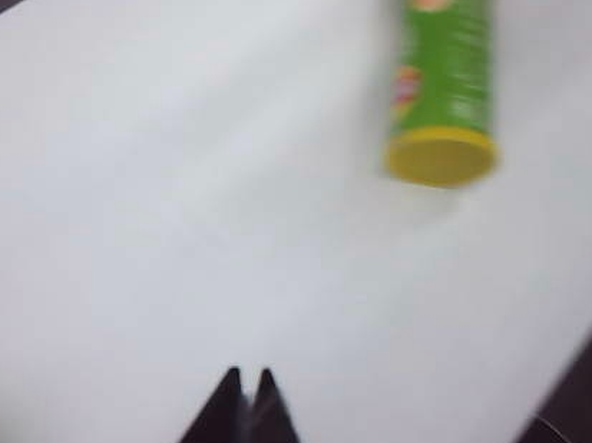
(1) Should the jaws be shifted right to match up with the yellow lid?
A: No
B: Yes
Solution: B
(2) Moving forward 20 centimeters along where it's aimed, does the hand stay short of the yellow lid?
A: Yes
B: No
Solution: A
